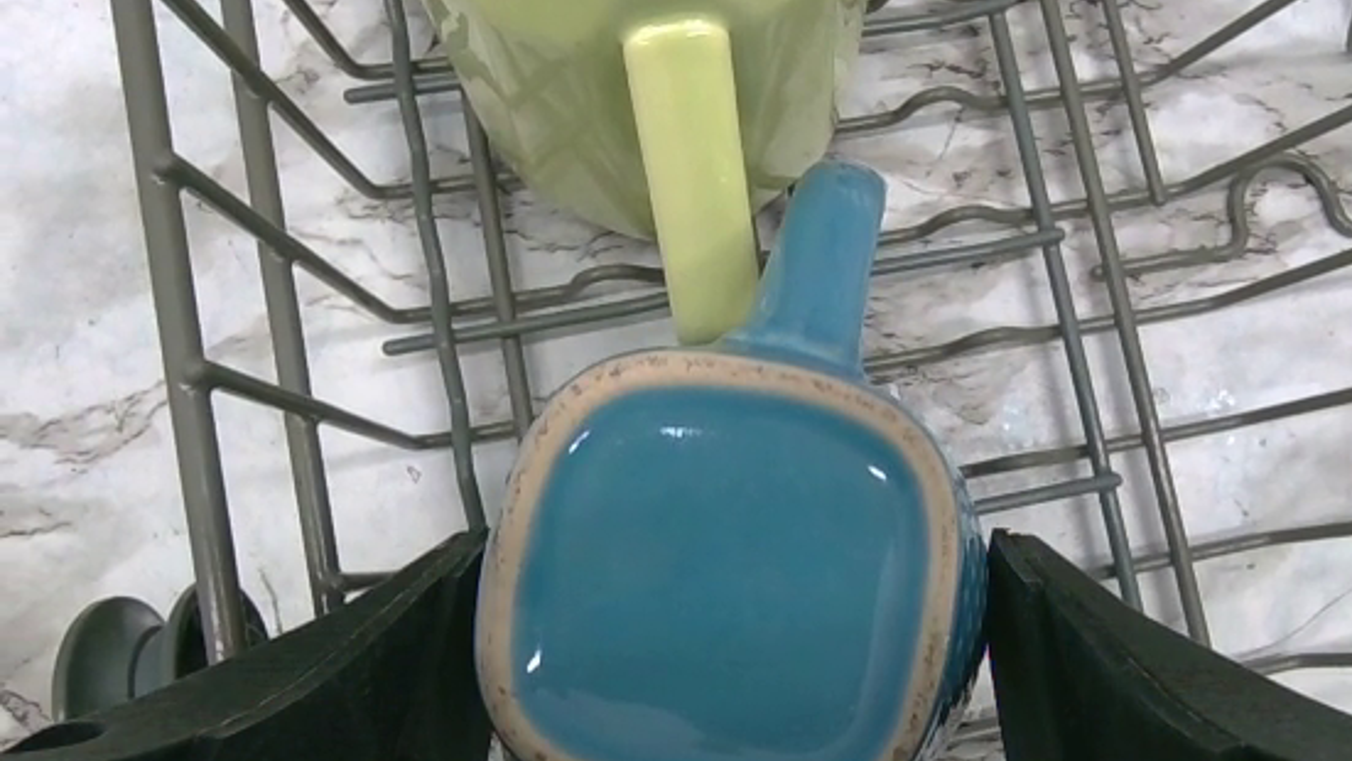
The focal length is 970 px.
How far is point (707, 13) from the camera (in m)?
0.132
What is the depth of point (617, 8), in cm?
12.8
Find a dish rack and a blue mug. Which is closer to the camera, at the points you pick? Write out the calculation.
Dish rack: pixel (1026, 8), depth ≈ 24.1 cm
Blue mug: pixel (732, 590), depth ≈ 10.7 cm
Comparison: 10.7 < 24.1
Closer: blue mug
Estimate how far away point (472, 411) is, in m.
0.219
